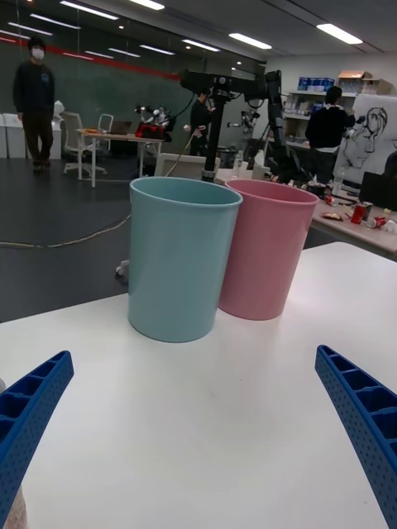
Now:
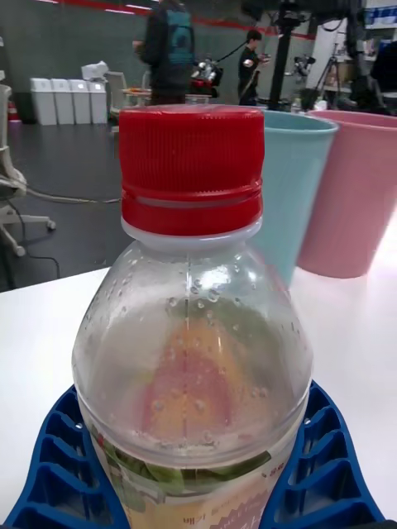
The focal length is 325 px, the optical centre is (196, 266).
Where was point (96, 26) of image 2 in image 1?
[53, 68]
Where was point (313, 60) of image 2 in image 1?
[258, 115]
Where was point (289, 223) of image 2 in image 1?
[204, 276]
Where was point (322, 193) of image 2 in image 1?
[237, 249]
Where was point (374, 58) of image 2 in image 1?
[309, 117]
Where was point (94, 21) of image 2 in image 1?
[52, 64]
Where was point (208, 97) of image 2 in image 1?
[161, 141]
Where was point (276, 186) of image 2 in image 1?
[191, 247]
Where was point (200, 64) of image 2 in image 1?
[154, 112]
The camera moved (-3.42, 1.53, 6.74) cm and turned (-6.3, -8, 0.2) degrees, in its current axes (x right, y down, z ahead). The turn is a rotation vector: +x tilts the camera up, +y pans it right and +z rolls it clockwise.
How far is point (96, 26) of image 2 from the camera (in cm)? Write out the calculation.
Match in image 1: (53, 68)
Lens distortion: small
Without the rotation = (53, 68) rotated by (6.3, 8, -0.2) degrees = (95, 28)
Shift in y = 28 − 26 = 2 px, too small to triangulate
Estimated depth ≈ 565.4 cm
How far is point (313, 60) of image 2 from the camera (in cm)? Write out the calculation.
Match in image 1: (258, 115)
Lens distortion: small
Without the rotation = (258, 115) rotated by (6.3, 8, -0.2) degrees = (312, 62)
Shift in y = 62 − 60 = 2 px, too small to triangulate
Estimated depth ≈ 683.6 cm
